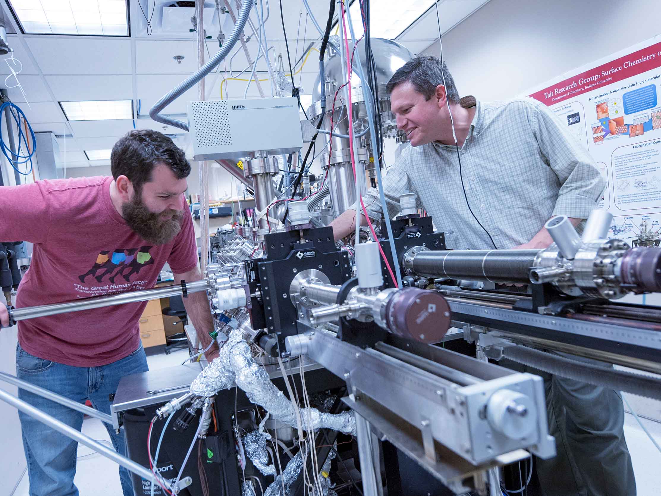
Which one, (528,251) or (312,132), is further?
(312,132)

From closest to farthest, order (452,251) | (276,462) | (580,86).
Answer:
(452,251)
(276,462)
(580,86)

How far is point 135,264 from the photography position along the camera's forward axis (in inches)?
61.2

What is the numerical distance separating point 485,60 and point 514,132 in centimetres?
205

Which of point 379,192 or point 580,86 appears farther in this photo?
point 580,86

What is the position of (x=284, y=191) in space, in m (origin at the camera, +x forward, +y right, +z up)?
(1.66, -0.17, 0.21)

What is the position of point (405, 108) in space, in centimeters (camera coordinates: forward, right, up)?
(157, 26, 48)

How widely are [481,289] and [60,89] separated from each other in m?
3.77

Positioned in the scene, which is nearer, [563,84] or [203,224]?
[203,224]

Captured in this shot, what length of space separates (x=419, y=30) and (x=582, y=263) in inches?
124

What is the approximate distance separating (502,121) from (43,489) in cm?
200

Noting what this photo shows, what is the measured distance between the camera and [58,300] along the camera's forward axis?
149 centimetres

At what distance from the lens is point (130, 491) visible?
1.76m

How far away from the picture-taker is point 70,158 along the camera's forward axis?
6164 millimetres

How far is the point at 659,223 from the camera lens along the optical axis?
7.66ft

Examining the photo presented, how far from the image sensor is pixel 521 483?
62.2 inches

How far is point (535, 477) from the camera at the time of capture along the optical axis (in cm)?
163

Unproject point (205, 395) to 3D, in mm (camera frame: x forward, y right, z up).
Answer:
(1140, -319, -378)

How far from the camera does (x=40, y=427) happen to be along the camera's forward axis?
57.8 inches

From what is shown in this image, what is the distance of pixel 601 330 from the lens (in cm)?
80

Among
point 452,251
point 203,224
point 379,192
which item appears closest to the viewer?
point 379,192

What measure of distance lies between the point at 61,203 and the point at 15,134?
11.0ft

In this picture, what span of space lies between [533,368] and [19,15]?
3.16 meters
